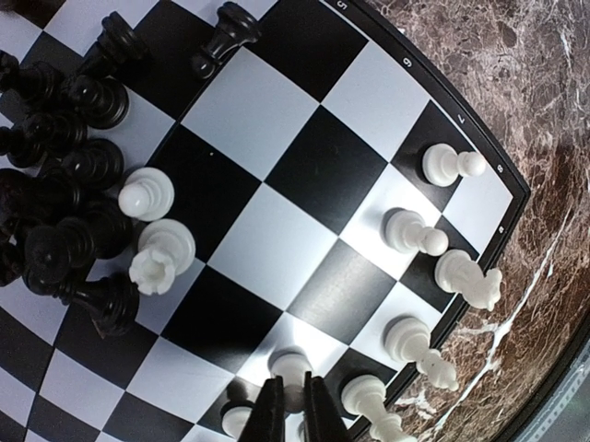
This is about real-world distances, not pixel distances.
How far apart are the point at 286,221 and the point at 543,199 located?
0.165 meters

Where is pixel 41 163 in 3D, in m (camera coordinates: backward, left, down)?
(-0.080, 0.080, -0.019)

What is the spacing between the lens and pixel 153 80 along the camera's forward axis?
0.085 m

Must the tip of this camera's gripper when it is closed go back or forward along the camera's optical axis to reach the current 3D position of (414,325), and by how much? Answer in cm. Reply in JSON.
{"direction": "forward", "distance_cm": 2.1}

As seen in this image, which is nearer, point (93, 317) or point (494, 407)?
point (93, 317)

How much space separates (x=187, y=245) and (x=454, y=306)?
114 millimetres

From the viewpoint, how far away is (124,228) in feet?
0.280

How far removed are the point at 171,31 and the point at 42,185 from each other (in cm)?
6.1

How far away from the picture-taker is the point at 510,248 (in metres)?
0.148

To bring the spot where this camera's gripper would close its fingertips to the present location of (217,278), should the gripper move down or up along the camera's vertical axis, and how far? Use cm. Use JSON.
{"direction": "up", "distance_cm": 3.6}

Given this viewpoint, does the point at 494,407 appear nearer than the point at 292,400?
No

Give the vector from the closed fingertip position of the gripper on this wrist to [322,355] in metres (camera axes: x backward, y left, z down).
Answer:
(-0.021, -0.011, -0.003)

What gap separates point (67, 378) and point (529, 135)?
25.6cm

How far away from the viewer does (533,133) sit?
0.460 ft

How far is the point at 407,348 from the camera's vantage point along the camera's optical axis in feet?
0.358

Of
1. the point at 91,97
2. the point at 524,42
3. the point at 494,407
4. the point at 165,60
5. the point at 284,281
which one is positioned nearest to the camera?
the point at 91,97

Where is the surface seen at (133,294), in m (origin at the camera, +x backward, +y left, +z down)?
(-0.081, 0.044, 0.020)

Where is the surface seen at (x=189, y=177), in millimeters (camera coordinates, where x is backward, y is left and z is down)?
(-93, 30, -14)

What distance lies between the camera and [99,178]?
7.8 cm

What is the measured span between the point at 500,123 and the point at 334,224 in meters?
0.112

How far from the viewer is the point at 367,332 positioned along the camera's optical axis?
0.116m

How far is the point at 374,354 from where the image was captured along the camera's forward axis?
11.9 cm

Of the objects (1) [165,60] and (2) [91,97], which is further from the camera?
(1) [165,60]

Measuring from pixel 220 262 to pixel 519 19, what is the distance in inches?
8.36

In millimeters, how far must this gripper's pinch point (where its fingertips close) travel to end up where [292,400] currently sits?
9

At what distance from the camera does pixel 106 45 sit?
0.068m

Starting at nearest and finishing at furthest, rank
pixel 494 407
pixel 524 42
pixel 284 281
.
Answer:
pixel 284 281, pixel 524 42, pixel 494 407
